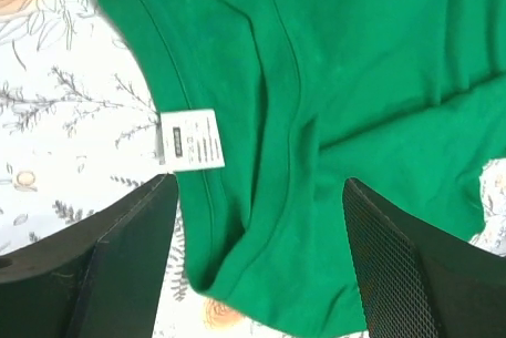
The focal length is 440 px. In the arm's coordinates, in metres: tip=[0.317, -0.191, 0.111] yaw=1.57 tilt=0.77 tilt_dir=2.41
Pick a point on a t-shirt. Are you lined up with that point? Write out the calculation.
T-shirt: at (395, 27)
Going straight down, the gripper lands at: (159, 119)
Offset right in the picture: about 0.138 m
Offset up in the picture: about 0.042 m
Picture right, in the arm's axes = (cos(yaw), sin(yaw)) = (cos(1.57), sin(1.57)) = (0.001, 1.000)
Picture up, in the arm's axes = (-sin(yaw), cos(yaw)) = (-1.000, 0.001)
Move = offset right * picture right + offset up * picture up = 0.138 * (0.001, 1.000) + 0.042 * (-1.000, 0.001) = (-0.042, 0.138) m
Target = tip + move = (0.317, -0.191) + (-0.042, 0.138) = (0.275, -0.053) m
Distance to move = sqrt((-0.042)^2 + 0.138^2) = 0.144 m
Lined up (within 0.02 m)? 0.144 >= 0.02, so no
